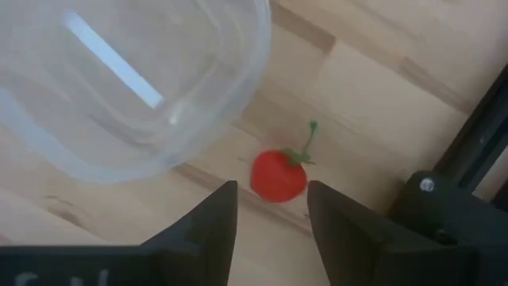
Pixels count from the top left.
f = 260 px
- distance from fingertips to the red tomato at (279, 175)?
(A) 135 mm
(B) 269 mm
(C) 68 mm
- (C)
